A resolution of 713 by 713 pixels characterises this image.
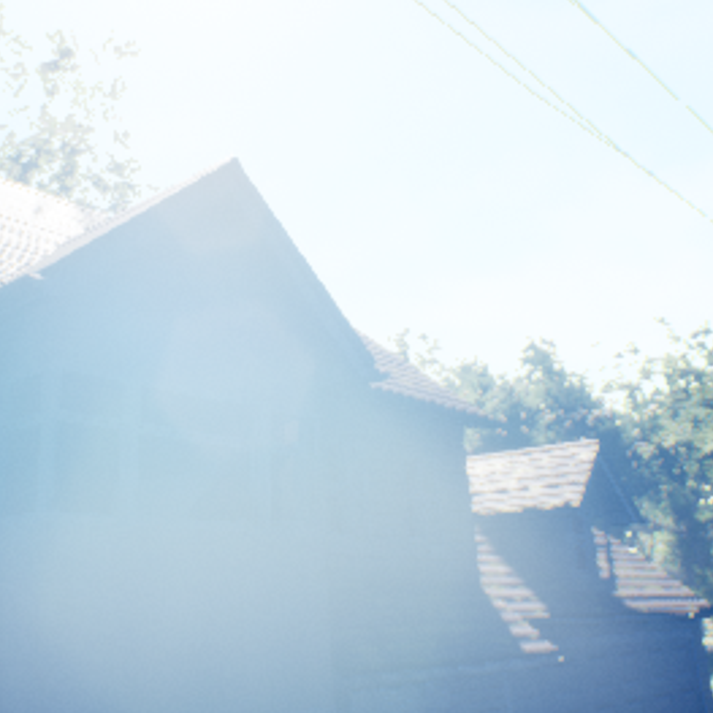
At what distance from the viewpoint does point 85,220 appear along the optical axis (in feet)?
52.0

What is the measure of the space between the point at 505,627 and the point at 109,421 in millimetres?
8425

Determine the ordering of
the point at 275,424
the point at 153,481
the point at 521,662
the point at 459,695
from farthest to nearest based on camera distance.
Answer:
the point at 153,481 > the point at 459,695 > the point at 521,662 > the point at 275,424

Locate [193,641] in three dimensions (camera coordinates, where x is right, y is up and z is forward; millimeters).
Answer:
(-1754, -2964, 9278)

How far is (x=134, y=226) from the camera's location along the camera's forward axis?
29.3 feet

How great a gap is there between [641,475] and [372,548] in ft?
238

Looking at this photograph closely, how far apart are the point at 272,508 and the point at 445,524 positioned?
5189mm

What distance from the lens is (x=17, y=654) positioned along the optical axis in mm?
7998

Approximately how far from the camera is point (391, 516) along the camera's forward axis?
1449 centimetres

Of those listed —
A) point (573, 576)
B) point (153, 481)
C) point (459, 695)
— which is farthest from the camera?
point (153, 481)

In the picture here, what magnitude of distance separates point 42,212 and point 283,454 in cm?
687

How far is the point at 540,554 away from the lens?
19776 mm

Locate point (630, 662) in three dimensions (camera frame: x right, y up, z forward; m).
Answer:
(5.58, -6.36, 20.19)

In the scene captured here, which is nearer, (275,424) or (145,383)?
(145,383)

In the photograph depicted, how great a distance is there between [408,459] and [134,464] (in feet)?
24.6

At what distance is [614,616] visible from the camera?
19.6m

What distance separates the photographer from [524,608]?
55.3 ft

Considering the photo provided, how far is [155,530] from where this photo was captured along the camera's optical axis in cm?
915

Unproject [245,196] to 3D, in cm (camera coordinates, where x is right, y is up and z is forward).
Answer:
(-141, 201, 1063)

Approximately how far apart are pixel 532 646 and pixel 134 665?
7.89m

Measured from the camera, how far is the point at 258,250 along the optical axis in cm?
1118

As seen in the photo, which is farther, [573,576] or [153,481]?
[153,481]

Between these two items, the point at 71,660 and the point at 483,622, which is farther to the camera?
the point at 483,622
